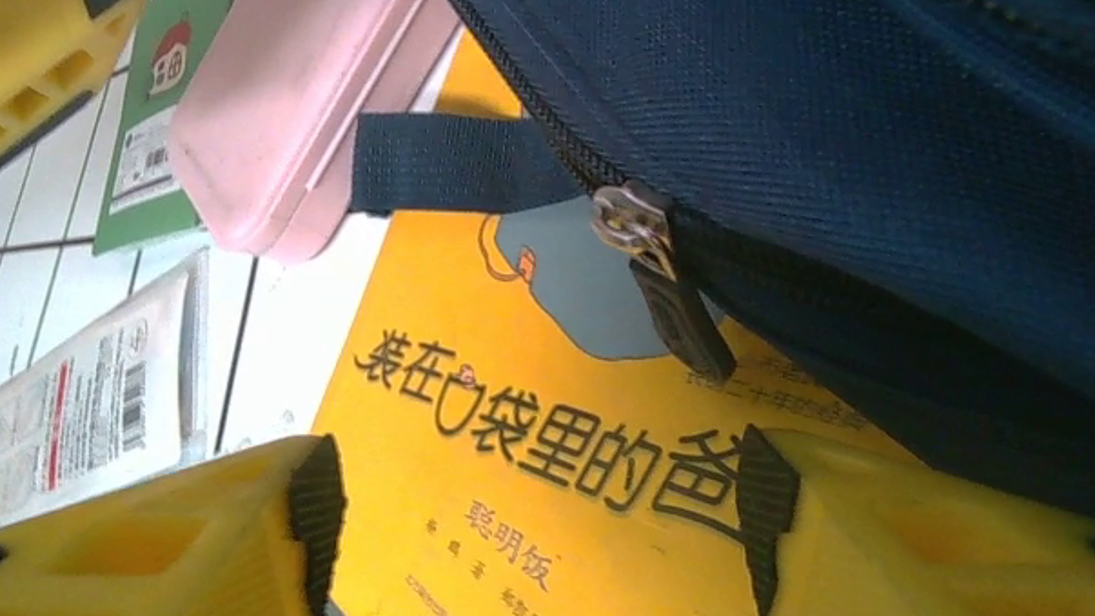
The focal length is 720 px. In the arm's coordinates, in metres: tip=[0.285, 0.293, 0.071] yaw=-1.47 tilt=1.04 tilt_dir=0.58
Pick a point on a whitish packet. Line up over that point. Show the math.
Whitish packet: at (71, 407)
Spot straight below the gripper: (693, 480)
Error right in the image ≈ -0.288 m
Error up in the image ≈ 0.038 m
Image right, in the arm's axes = (cos(yaw), sin(yaw)) = (cos(-1.47), sin(-1.47)) = (0.101, -0.995)
Image up, in the arm's axes = (-sin(yaw), cos(yaw)) = (0.995, 0.101)
Move = error right × image right + error up × image up = -0.288 × (0.101, -0.995) + 0.038 × (0.995, 0.101) = (0.009, 0.290) m
Target = tip + move = (0.285, 0.293) + (0.009, 0.290) = (0.294, 0.583) m
Distance to move = √(0.009² + 0.290²) = 0.290 m
Lined up already (within 0.02 m)? 0.290 ≥ 0.02, so no
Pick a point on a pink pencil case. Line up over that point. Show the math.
Pink pencil case: at (289, 117)
Spot straight below the gripper: (693, 480)
Error right in the image ≈ -0.116 m
Error up in the image ≈ 0.108 m
Image right, in the arm's axes = (cos(yaw), sin(yaw)) = (cos(-1.47), sin(-1.47)) = (0.101, -0.995)
Image up, in the arm's axes = (-sin(yaw), cos(yaw)) = (0.995, 0.101)
Move = error right × image right + error up × image up = -0.116 × (0.101, -0.995) + 0.108 × (0.995, 0.101) = (0.096, 0.126) m
Target = tip + move = (0.285, 0.293) + (0.096, 0.126) = (0.381, 0.419) m
Distance to move = √(0.096² + 0.126²) = 0.158 m
Lined up already (within 0.02 m)? 0.158 ≥ 0.02, so no
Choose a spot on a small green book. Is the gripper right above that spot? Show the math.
Small green book: at (162, 80)
Spot straight below the gripper: (693, 480)
Error right in the image ≈ -0.236 m
Error up in the image ≈ 0.176 m
Image right, in the arm's axes = (cos(yaw), sin(yaw)) = (cos(-1.47), sin(-1.47)) = (0.101, -0.995)
Image up, in the arm's axes = (-sin(yaw), cos(yaw)) = (0.995, 0.101)
Move = error right × image right + error up × image up = -0.236 × (0.101, -0.995) + 0.176 × (0.995, 0.101) = (0.151, 0.253) m
Target = tip + move = (0.285, 0.293) + (0.151, 0.253) = (0.436, 0.546) m
Distance to move = √(0.151² + 0.253²) = 0.295 m
Lined up (within 0.02 m)? 0.295 ≥ 0.02, so no
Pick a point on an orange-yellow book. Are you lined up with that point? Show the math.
Orange-yellow book: at (543, 453)
Spot straight below the gripper: (693, 480)
Error right in the image ≈ -0.033 m
Error up in the image ≈ 0.006 m
Image right, in the arm's axes = (cos(yaw), sin(yaw)) = (cos(-1.47), sin(-1.47)) = (0.101, -0.995)
Image up, in the arm's axes = (-sin(yaw), cos(yaw)) = (0.995, 0.101)
Move = error right × image right + error up × image up = -0.033 × (0.101, -0.995) + 0.006 × (0.995, 0.101) = (0.003, 0.033) m
Target = tip + move = (0.285, 0.293) + (0.003, 0.033) = (0.288, 0.326) m
Distance to move = √(0.003² + 0.033²) = 0.033 m
Lined up (within 0.02 m)? 0.033 ≥ 0.02, so no
